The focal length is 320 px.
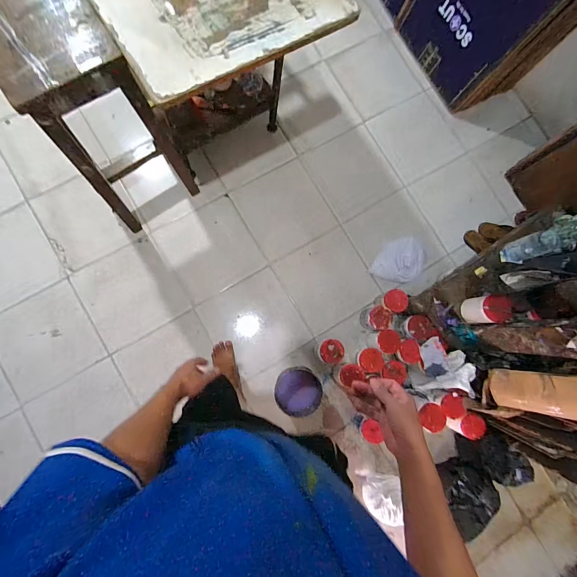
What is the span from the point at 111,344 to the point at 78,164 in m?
0.771

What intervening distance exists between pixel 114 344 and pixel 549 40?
2.411m

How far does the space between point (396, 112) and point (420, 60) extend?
0.958 feet

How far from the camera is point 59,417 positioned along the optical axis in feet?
4.351

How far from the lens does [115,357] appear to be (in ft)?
4.572

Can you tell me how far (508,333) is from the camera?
114.2cm

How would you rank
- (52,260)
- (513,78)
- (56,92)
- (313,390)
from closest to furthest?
(56,92) → (313,390) → (52,260) → (513,78)

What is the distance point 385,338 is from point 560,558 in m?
1.416

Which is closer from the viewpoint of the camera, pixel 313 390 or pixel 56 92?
pixel 56 92

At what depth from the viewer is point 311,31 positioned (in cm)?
82.3

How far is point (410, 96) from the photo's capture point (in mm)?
1884

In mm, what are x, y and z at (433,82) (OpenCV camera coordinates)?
(803, -1142, 1766)

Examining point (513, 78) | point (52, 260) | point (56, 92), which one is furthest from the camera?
point (513, 78)

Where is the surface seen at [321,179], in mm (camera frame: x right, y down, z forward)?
(167, -555, 1625)

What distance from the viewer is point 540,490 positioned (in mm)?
1628

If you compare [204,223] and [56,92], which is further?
[204,223]

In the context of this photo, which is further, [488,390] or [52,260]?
[52,260]

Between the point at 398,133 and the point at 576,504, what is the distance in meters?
2.278

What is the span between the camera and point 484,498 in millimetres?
1294

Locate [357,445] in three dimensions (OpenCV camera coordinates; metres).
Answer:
(0.313, 0.715, 1.453)

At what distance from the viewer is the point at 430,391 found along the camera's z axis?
1.469 metres

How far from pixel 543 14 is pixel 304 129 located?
1046 mm

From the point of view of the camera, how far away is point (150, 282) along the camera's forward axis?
145.3cm
